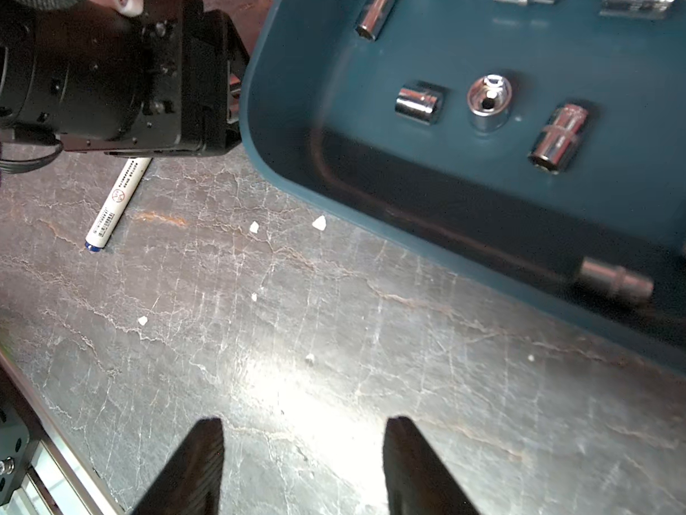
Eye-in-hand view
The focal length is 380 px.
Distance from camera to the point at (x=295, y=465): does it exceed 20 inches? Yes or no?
no
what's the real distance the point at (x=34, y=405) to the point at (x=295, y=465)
about 10.1 inches
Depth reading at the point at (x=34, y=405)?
about 12.3 inches
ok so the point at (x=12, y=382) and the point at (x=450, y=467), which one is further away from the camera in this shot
the point at (x=12, y=382)
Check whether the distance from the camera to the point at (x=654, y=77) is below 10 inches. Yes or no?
yes
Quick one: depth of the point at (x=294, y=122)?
about 9.1 inches
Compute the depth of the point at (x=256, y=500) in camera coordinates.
about 9.2 inches
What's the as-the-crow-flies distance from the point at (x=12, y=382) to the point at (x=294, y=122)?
about 13.7 inches
